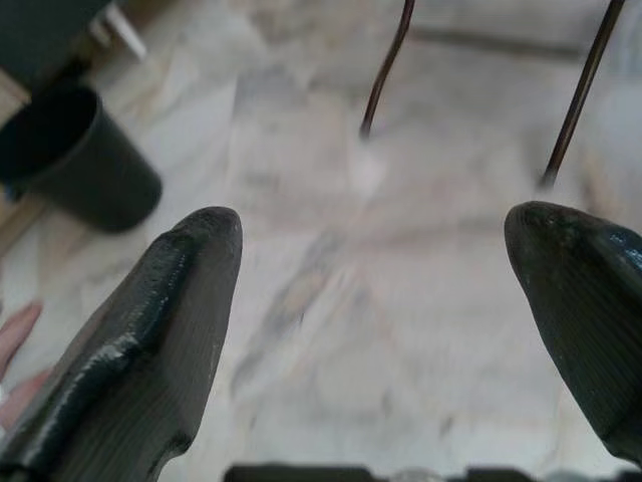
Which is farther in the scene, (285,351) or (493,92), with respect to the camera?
(493,92)

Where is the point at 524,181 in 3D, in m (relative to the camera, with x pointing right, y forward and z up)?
(0.419, 0.814, 0.112)

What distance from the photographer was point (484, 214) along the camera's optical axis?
2.636ft

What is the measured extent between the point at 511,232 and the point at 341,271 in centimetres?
73.6

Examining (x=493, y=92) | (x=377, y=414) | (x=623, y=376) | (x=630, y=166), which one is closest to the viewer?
(x=623, y=376)

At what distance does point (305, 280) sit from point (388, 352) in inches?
8.89

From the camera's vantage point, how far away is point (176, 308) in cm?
6.1

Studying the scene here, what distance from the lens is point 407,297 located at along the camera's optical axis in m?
0.769

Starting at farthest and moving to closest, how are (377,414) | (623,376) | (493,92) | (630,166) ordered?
1. (493,92)
2. (630,166)
3. (377,414)
4. (623,376)

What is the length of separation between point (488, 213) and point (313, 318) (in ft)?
1.331

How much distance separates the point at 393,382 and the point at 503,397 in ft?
0.573

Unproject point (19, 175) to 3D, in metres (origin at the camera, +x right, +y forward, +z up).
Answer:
(-0.707, 0.962, 0.145)

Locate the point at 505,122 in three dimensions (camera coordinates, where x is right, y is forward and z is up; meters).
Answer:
(0.412, 0.883, 0.251)

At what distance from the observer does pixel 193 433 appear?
0.070 m

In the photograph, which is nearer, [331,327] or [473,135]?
[331,327]

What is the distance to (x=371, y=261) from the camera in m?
0.823

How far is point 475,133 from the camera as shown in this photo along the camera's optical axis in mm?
890

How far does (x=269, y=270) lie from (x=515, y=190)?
534 millimetres

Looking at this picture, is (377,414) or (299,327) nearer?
(377,414)

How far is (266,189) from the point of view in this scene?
3.243 ft

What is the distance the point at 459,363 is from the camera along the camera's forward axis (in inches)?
26.95

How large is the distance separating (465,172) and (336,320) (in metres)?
0.414

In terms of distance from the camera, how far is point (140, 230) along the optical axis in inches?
41.26
